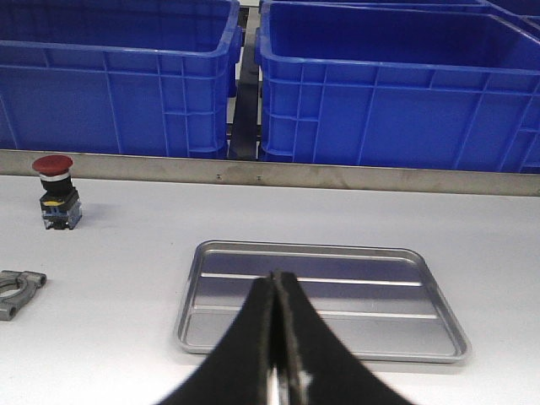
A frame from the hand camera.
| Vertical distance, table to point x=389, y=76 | 6.3 inches |
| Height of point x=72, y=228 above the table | 0.0 inches |
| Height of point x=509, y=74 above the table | 6.7 inches |
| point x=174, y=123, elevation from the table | 3.3 inches |
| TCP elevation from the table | 7.1 inches |
